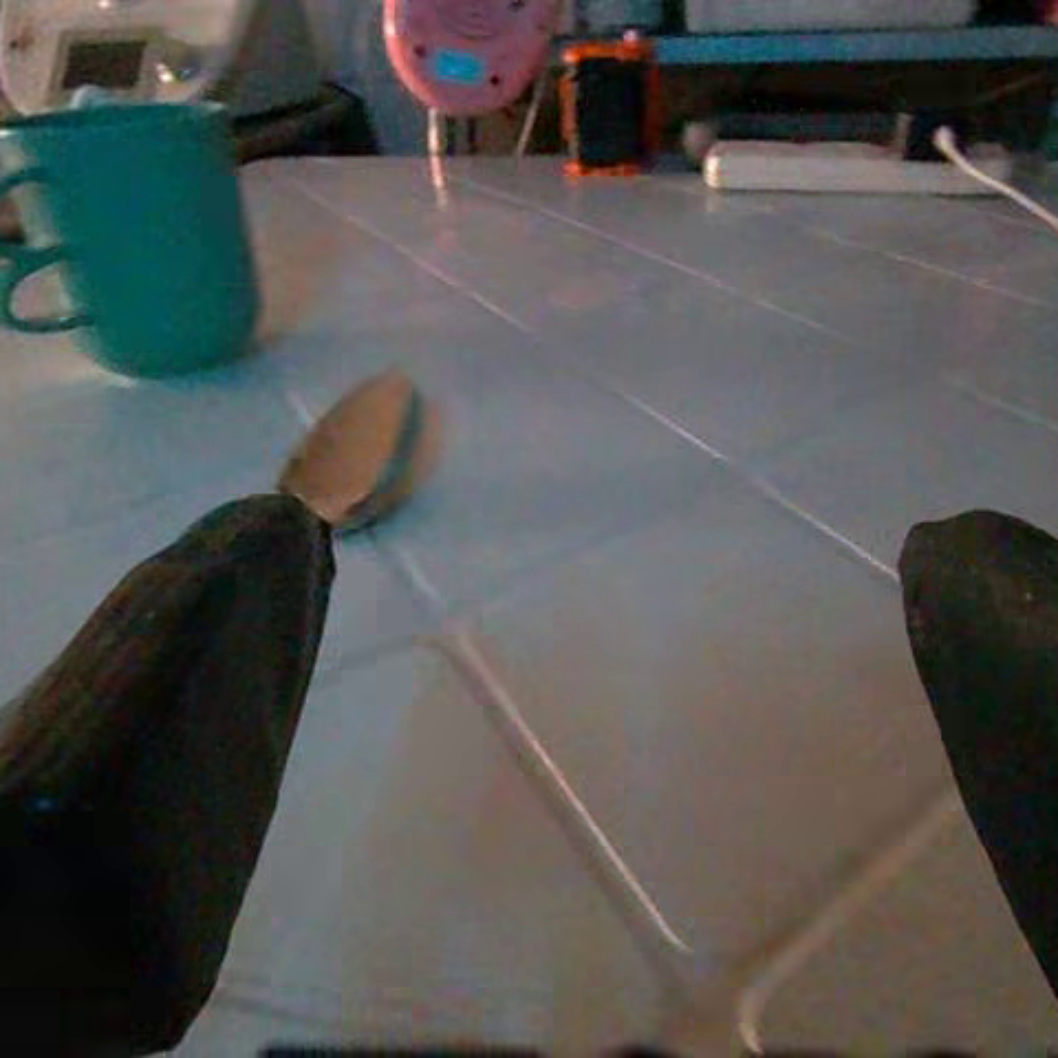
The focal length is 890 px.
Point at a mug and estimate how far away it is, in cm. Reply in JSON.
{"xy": [135, 210], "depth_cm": 31.0}
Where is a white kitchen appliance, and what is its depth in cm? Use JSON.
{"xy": [241, 54], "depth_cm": 83.8}
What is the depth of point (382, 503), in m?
0.259
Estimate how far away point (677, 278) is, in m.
0.438
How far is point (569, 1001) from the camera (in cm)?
13.2
